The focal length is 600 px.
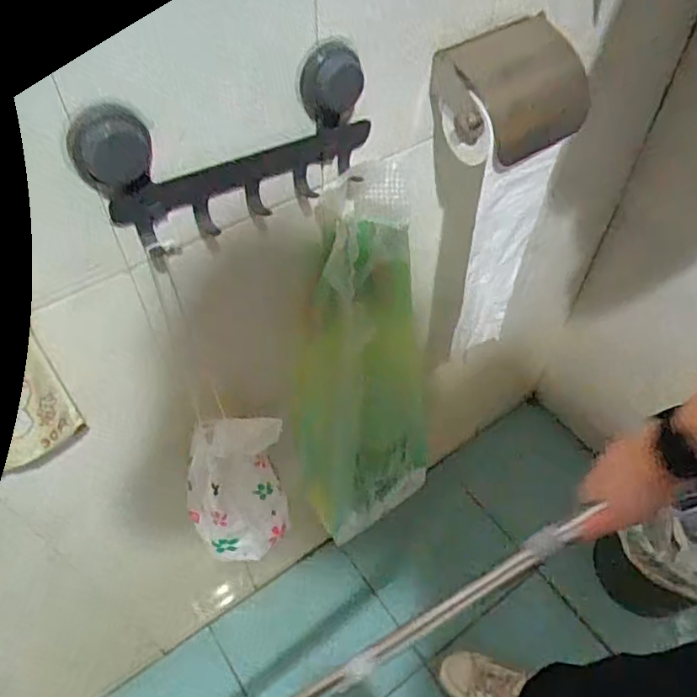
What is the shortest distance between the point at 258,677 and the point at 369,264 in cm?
85.2

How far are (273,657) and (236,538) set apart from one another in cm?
53.4

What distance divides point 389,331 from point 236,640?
675mm

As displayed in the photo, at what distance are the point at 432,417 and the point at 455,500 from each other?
8.95 inches

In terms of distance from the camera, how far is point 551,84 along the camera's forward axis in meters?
0.568

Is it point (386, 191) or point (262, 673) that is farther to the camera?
point (262, 673)

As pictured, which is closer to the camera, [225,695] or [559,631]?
[225,695]

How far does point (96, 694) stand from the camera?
104.1 centimetres

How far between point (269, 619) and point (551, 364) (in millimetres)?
798

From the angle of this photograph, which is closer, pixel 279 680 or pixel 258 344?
pixel 258 344

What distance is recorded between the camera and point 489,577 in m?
0.611

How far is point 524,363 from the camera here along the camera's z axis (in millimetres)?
1326

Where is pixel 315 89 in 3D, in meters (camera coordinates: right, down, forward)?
(-0.027, -0.210, 0.489)

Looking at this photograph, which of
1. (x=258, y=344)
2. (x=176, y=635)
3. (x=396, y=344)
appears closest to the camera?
(x=258, y=344)

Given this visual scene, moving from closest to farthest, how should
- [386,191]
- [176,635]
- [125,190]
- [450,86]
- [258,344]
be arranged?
[125,190], [450,86], [386,191], [258,344], [176,635]

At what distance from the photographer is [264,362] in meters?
0.793

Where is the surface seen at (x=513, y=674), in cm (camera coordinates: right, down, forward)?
(28.9, 57.3, 105.6)

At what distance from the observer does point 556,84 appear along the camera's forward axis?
0.569 m

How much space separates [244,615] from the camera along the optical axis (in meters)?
1.135

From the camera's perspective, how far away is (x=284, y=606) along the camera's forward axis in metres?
1.154

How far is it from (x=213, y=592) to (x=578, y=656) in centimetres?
83.7

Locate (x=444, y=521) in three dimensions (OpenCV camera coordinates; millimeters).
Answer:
(215, 385, 1340)

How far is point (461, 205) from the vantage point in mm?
744
